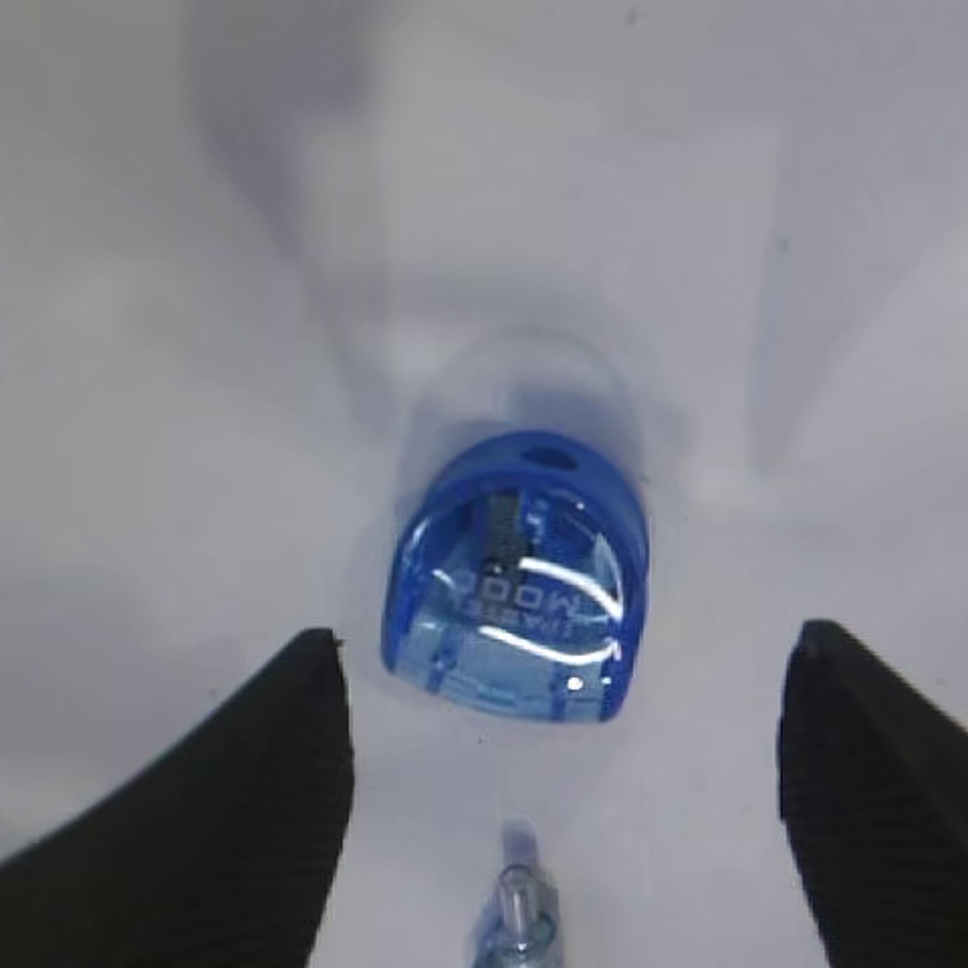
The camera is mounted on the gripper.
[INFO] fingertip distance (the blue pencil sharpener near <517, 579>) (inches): 0.6
